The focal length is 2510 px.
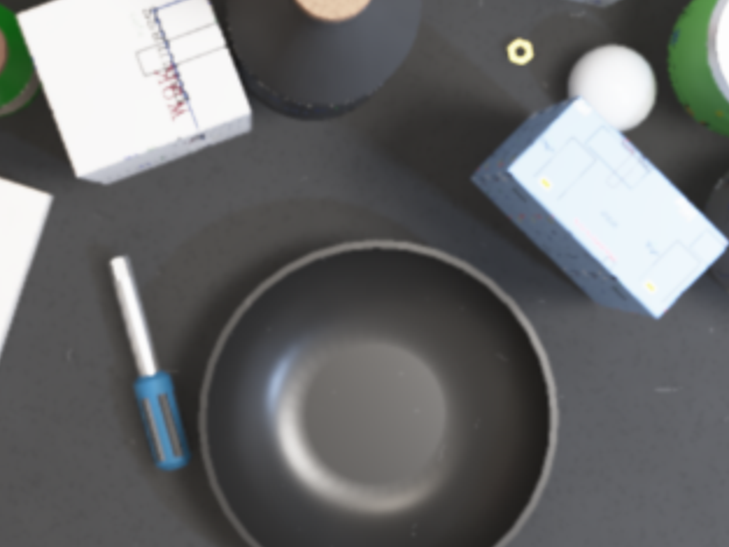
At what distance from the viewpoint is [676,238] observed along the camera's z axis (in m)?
0.996

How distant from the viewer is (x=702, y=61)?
1077 millimetres

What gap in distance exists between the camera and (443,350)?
1162mm

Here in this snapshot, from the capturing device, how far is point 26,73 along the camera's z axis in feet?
3.552

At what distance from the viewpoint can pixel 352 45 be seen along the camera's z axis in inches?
36.89

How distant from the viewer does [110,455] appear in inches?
45.68

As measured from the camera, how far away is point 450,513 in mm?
1156

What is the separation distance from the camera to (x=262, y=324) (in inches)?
44.97
